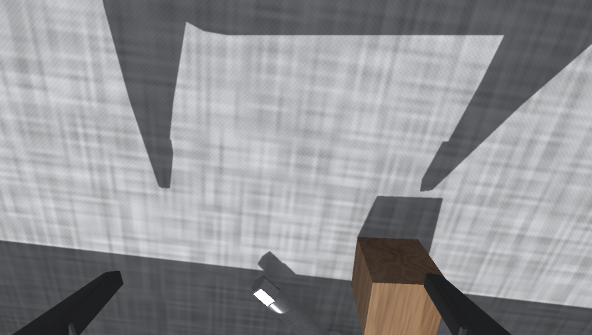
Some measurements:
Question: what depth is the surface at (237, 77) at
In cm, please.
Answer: 10.1

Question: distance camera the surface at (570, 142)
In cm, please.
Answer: 10.7

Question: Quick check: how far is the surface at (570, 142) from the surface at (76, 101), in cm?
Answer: 20.3

